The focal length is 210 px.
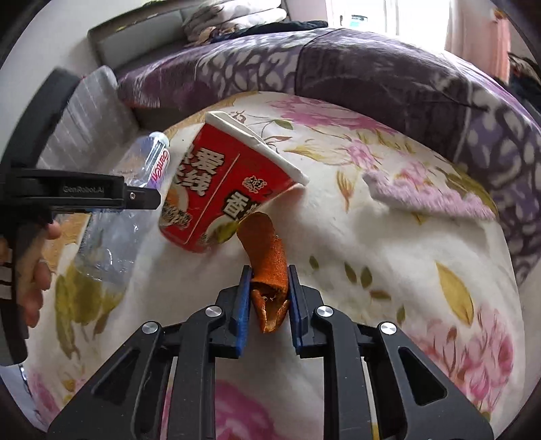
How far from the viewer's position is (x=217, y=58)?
1.145 feet

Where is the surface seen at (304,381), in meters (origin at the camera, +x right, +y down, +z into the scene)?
(0.019, 0.091, 0.091)

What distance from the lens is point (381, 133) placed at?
0.202 metres

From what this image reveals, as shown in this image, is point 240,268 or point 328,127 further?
point 328,127

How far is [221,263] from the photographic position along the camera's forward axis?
14.3 centimetres

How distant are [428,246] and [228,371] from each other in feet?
0.511

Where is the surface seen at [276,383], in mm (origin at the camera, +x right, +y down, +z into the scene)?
(4, 93, 93)

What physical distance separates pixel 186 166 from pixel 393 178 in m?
0.161

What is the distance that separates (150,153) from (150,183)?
0.125ft

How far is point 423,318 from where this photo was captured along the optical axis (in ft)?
0.308

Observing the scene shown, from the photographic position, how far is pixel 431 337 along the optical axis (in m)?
0.085

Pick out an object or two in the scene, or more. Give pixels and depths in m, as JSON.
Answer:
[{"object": "small lilac cloth", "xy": [423, 193], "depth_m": 0.130}, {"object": "red instant-noodle cup", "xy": [230, 190], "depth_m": 0.120}, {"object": "bottle", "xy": [117, 240], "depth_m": 0.170}, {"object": "curled orange peel", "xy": [267, 257], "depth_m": 0.118}]

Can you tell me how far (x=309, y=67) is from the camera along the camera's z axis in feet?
0.840

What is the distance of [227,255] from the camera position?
0.146 m

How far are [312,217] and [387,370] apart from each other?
11.0cm

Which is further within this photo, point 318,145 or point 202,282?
point 318,145

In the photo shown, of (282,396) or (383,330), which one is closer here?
(383,330)

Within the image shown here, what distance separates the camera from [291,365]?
3.88 inches
